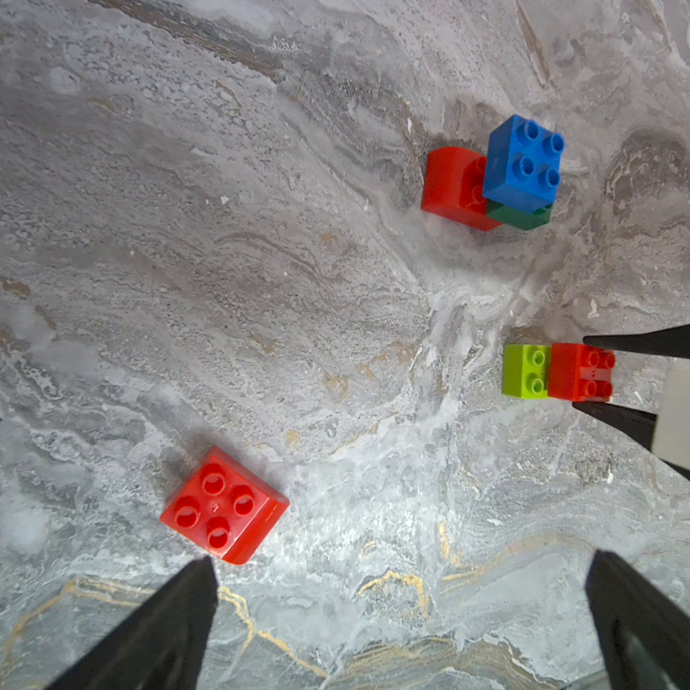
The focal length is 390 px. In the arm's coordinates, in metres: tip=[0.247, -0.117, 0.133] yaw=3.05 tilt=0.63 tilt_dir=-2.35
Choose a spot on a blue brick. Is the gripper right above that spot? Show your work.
Blue brick: pixel (525, 149)
Spot straight below the gripper: (307, 455)
Error right in the picture ~ 0.091 m
Error up in the picture ~ 0.141 m
Picture right, in the arm's axes = (cos(yaw), sin(yaw)) = (cos(3.05), sin(3.05)) = (-0.996, 0.091)
Picture up, in the arm's axes = (-sin(yaw), cos(yaw)) = (-0.091, -0.996)
Move = error right * picture right + error up * picture up = 0.091 * (-0.996, 0.091) + 0.141 * (-0.091, -0.996) = (-0.103, -0.132) m
Target = tip + move = (0.247, -0.117) + (-0.103, -0.132) = (0.144, -0.249) m
Distance to move = sqrt((-0.103)**2 + (-0.132)**2) = 0.167 m
Lined up (within 0.02 m)? 0.167 >= 0.02, so no
